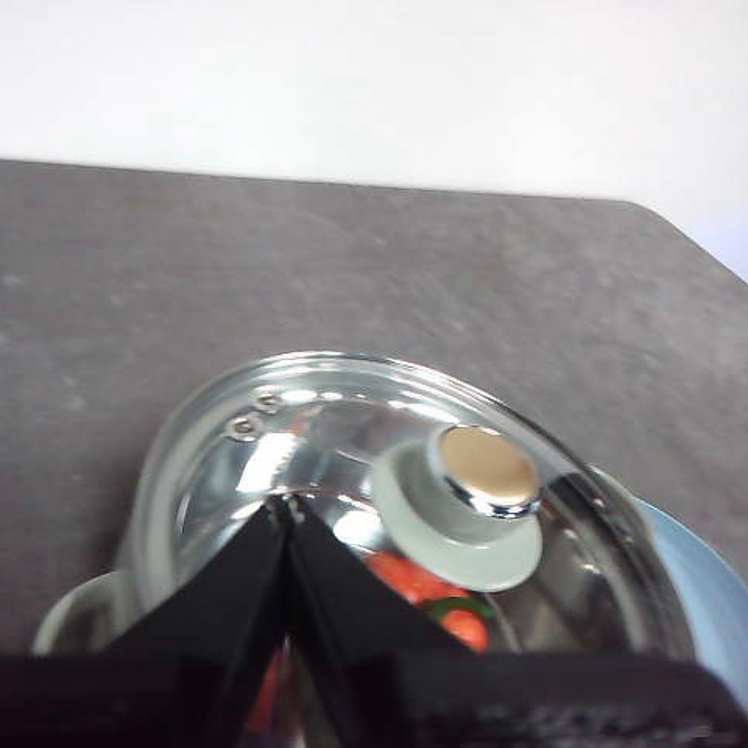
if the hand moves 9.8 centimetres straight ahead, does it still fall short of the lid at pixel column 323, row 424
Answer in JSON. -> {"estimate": true}
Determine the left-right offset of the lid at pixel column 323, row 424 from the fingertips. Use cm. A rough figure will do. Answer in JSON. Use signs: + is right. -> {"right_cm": 2}
